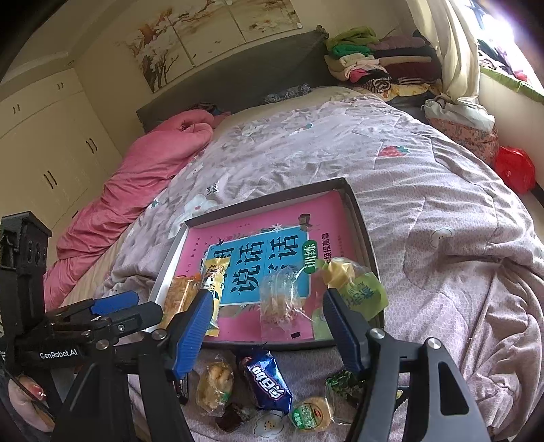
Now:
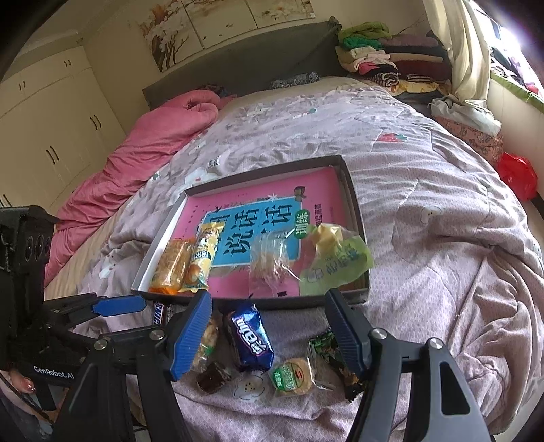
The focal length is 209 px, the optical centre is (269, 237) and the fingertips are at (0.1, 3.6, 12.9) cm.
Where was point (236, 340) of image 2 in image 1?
[253, 386]
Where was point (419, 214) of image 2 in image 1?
[430, 238]
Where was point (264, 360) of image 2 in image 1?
[283, 404]
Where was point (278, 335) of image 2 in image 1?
[294, 374]
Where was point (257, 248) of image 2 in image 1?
[267, 290]
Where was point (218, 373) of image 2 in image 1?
[237, 415]
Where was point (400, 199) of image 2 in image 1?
[409, 223]
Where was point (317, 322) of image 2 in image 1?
[332, 361]
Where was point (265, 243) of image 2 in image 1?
[275, 285]
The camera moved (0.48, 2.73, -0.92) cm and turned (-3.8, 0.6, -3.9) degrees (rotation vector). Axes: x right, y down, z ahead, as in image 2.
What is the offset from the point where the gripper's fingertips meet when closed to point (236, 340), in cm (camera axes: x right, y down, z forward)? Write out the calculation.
Match in image 1: (253, 386)
Lens distortion: too large to triangulate
Estimated depth ≈ 15.7 cm
Right of the camera ≈ -2.7 cm
Down from the camera ≈ 8.5 cm
Offset = (right, down, depth) - fingertips = (-2.7, 8.5, 15.7) - (0.1, 3.6, 12.9) = (-2.8, 4.9, 2.8) cm
Would closing now pinch that exact spot? no
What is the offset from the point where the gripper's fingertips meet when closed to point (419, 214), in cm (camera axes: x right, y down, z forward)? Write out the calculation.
Match in image 1: (430, 238)
Lens distortion: too large to triangulate
Estimated depth ≈ 19.2 cm
Right of the camera ≈ 17.1 cm
Down from the camera ≈ -2.6 cm
Offset = (right, down, depth) - fingertips = (17.1, -2.6, 19.2) - (0.1, 3.6, 12.9) = (17.0, -6.2, 6.3) cm
Would closing now pinch that exact spot? no
